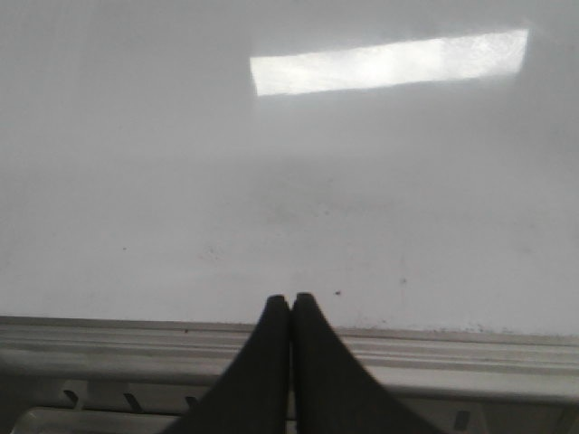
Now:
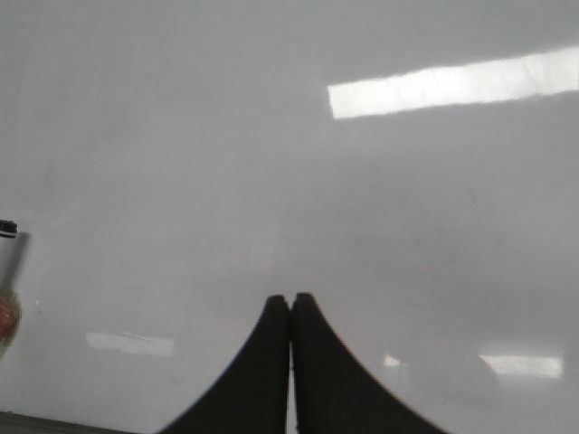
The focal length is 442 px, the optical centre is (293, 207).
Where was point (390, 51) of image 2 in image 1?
out of view
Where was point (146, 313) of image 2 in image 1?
out of view
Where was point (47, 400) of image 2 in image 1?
out of view
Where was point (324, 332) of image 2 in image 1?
on the gripper
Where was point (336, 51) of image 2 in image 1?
out of view
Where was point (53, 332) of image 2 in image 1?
out of view
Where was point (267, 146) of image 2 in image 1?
out of view
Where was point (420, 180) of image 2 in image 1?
out of view
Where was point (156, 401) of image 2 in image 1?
out of view
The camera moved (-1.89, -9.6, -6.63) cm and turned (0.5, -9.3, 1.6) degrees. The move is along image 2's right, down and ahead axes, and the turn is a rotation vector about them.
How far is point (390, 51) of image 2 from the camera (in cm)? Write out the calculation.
Same point in image 1: out of view, so can't triangulate
Estimated depth ≈ 27.6 cm
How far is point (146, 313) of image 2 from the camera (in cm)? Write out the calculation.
Same point in image 1: out of view, so can't triangulate
Estimated depth ≈ 28.8 cm
